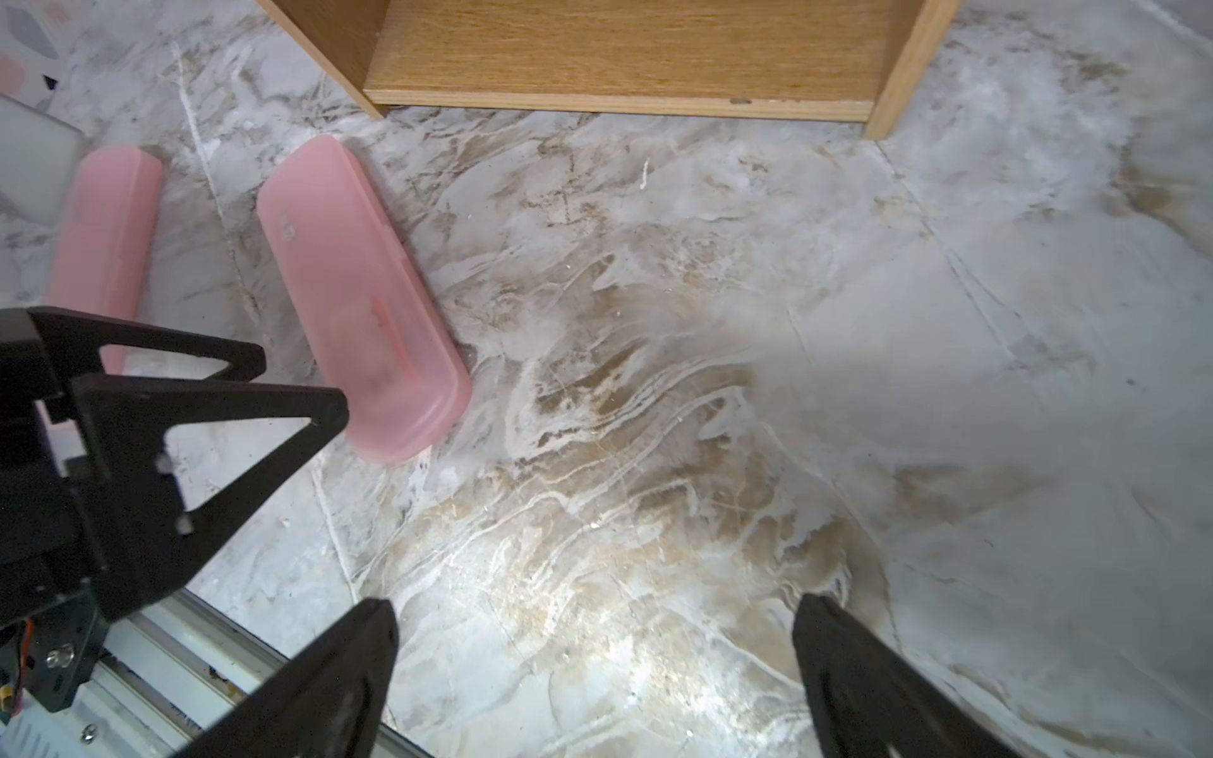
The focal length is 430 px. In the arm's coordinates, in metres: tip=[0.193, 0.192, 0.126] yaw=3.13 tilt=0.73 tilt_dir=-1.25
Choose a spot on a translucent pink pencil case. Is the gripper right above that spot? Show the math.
Translucent pink pencil case: pixel (381, 343)
Going straight down, the gripper lands at: (668, 546)
Offset right in the picture ≈ -0.161 m
Offset up in the picture ≈ 0.102 m
Picture right, in the arm's axes = (cos(yaw), sin(yaw)) = (cos(3.13), sin(3.13)) = (-1.000, 0.012)
Picture up, in the arm's axes = (-sin(yaw), cos(yaw)) = (-0.012, -1.000)
Move = offset right · picture right + offset up · picture up = -0.161 · (-1.000, 0.012) + 0.102 · (-0.012, -1.000) = (0.160, -0.104) m
New position = tip + move = (0.193, 0.192) + (0.160, -0.104) = (0.353, 0.088) m
Length of the move = √(0.160² + (-0.104)²) = 0.191 m
Lined up (within 0.02 m)? 0.191 ≥ 0.02, so no
